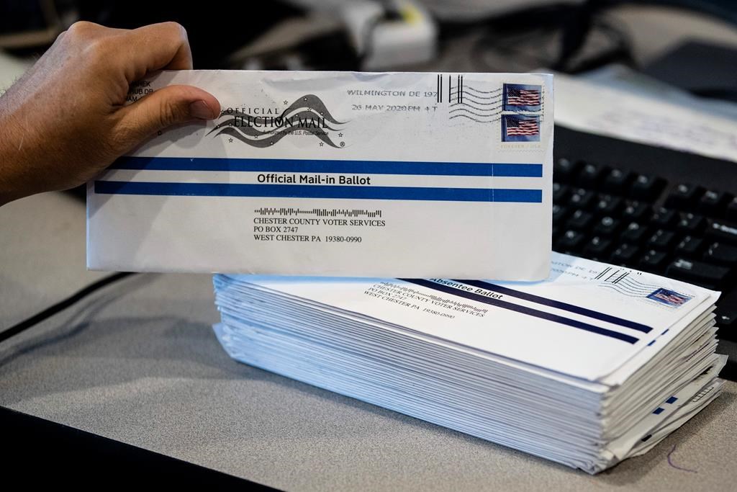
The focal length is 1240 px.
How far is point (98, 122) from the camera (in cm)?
62.3
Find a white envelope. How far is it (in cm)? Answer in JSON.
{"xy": [337, 178], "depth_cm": 64.4}
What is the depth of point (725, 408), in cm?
62.6
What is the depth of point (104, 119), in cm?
62.5
